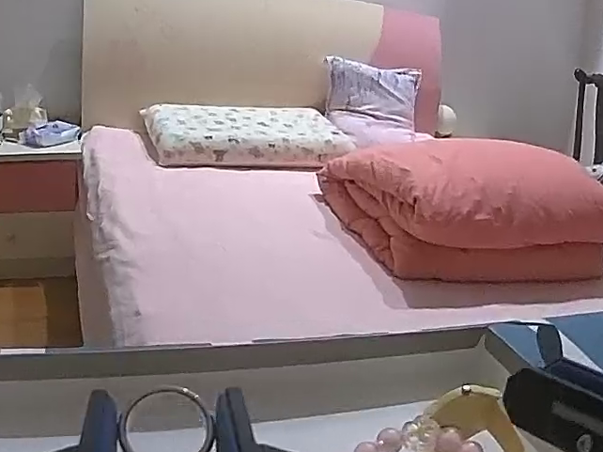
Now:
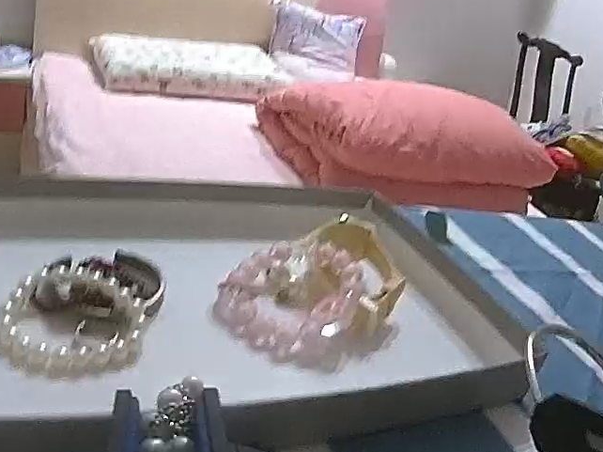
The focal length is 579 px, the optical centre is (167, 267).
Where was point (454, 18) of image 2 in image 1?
[508, 61]
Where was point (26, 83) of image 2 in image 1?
[76, 159]
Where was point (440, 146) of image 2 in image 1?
[515, 210]
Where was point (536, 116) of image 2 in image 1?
[599, 156]
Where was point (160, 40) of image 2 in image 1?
[213, 108]
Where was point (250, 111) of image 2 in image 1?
[312, 179]
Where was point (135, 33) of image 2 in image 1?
[187, 101]
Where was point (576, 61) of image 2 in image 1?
out of view
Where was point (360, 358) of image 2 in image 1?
out of view
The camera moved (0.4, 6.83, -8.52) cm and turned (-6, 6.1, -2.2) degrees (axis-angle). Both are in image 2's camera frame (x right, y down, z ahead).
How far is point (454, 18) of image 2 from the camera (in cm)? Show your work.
Same point in image 1: (508, 61)
Lens distortion: too large to triangulate
Depth by eye: about 243.4 cm
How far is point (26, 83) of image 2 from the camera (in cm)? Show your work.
Same point in image 1: (76, 159)
Lens distortion: too large to triangulate
Depth by eye: about 181.4 cm
